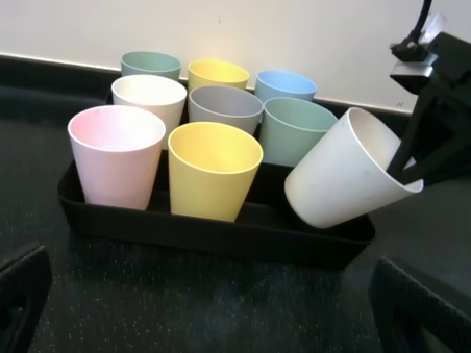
(1) Tell me the distance from the camera to the tray.
Solution: 28 cm.
(2) What's the distance from my viewpoint to the white cup located at (349,170)?
Solution: 25 cm.
(3) What's the grasp width for the white cup located at (349,170)?
Solution: 7 cm.
(4) If you measured the white cup located at (349,170) with a tape, what would you get along its longest side?
Solution: 10 cm.
(5) So how far away from us is the pink cup located at (117,155) in this picture?
Solution: 26 cm.
